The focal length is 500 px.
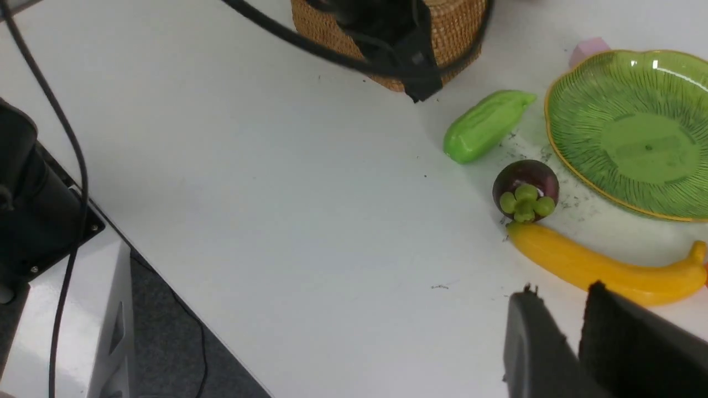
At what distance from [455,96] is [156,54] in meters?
0.435

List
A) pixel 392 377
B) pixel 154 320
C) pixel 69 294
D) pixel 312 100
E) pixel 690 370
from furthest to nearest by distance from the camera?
pixel 154 320
pixel 312 100
pixel 69 294
pixel 392 377
pixel 690 370

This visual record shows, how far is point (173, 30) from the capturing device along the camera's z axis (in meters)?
0.762

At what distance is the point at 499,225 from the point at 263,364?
0.896ft

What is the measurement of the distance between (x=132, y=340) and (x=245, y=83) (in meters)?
0.359

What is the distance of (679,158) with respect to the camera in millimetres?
555

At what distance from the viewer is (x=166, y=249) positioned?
1.781 ft

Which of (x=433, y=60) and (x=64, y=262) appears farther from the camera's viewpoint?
(x=64, y=262)

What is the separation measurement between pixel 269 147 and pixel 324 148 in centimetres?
6.8

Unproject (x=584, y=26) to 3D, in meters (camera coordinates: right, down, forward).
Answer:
(0.302, -0.250, 0.693)

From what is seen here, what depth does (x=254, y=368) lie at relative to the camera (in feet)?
1.519

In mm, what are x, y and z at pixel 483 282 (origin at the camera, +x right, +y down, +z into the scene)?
(117, 73, 492)

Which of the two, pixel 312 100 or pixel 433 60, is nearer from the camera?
pixel 433 60

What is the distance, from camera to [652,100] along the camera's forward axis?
596 millimetres

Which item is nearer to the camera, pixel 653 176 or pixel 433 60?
pixel 433 60

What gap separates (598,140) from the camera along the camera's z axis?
578 millimetres

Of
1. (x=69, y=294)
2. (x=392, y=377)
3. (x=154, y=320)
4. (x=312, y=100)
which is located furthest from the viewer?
(x=154, y=320)

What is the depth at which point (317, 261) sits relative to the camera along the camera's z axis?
0.520 meters

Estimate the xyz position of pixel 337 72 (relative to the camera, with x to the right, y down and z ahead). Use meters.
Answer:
(-0.036, -0.184, 0.679)

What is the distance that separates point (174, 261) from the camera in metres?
0.534

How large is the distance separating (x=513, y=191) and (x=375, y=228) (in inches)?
5.77

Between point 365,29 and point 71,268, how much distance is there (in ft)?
1.369

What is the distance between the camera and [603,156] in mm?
564
